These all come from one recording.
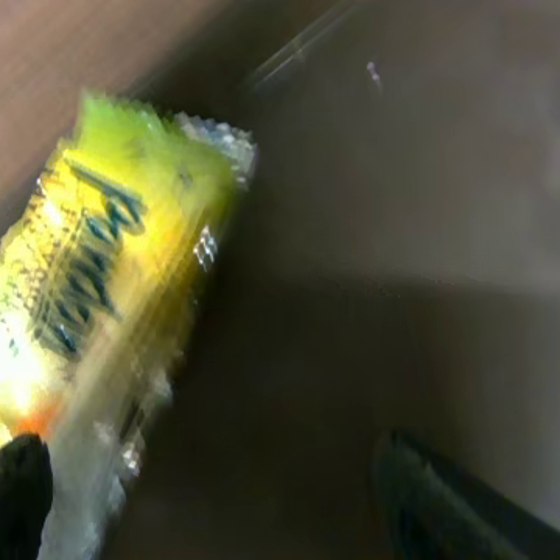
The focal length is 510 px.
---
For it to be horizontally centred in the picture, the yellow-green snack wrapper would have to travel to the right.
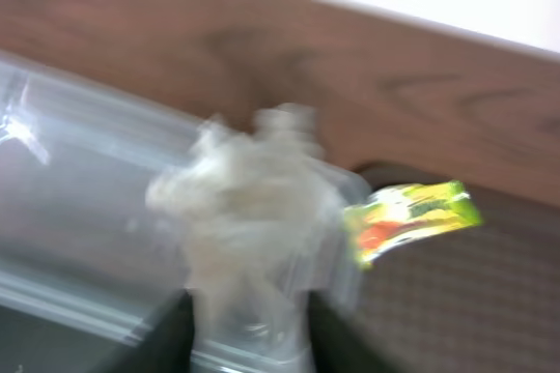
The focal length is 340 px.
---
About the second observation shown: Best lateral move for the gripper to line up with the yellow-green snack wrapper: right.
